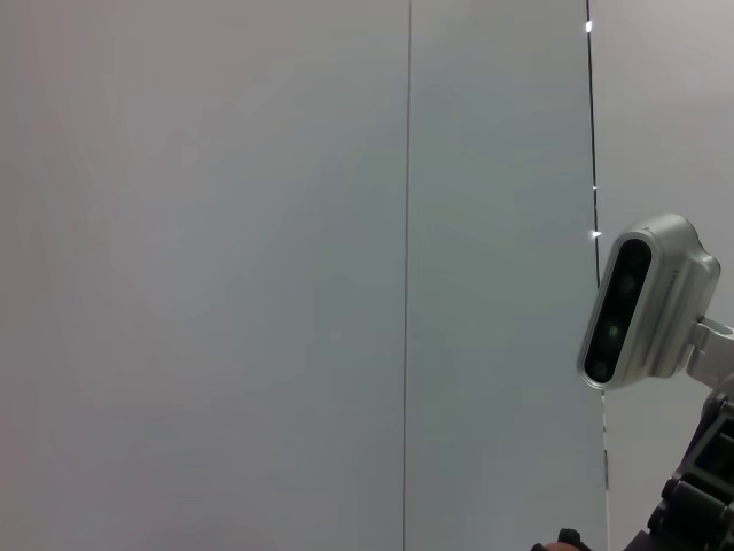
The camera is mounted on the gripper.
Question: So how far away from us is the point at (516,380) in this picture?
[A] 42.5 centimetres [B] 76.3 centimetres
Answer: [B]

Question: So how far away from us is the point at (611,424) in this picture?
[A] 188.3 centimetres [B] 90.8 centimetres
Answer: [B]

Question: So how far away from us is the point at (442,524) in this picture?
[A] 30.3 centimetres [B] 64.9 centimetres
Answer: [B]

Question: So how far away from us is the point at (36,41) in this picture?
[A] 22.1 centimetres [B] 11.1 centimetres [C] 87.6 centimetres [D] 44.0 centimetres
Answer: [D]

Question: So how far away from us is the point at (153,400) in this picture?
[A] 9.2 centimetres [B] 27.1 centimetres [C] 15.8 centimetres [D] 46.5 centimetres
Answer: [D]

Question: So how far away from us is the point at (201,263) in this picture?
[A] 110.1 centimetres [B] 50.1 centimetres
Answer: [B]

